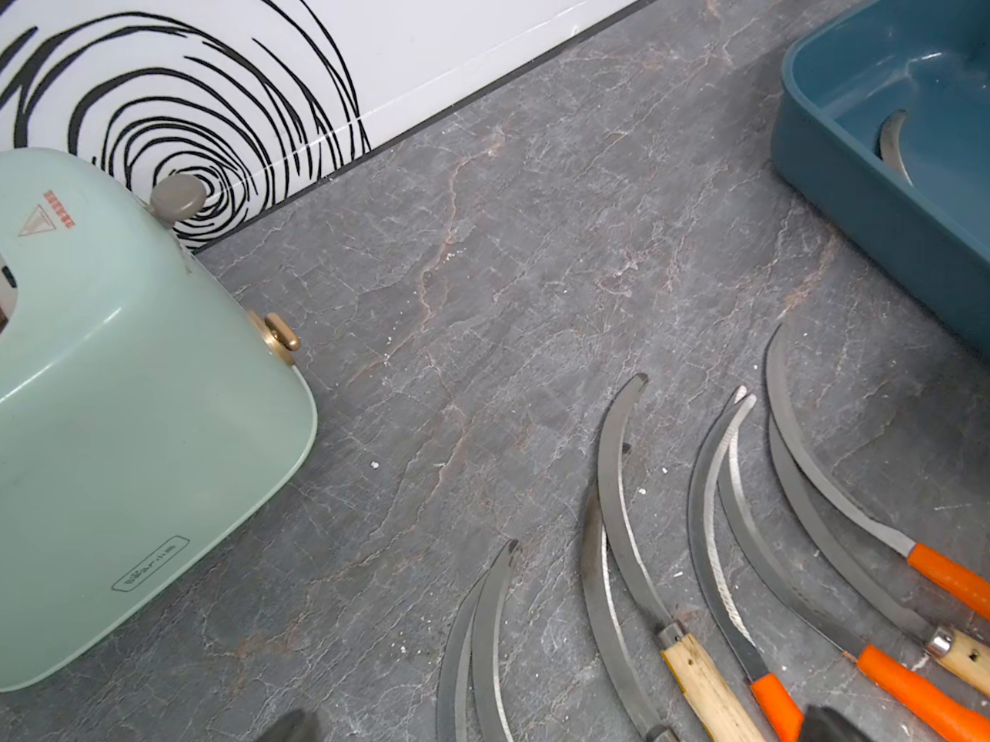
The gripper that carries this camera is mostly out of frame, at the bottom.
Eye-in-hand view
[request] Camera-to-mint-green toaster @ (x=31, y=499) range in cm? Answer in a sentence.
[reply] Seen from the camera, the mint-green toaster lies at a depth of 20.9 cm.
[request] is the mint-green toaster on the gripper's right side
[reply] no
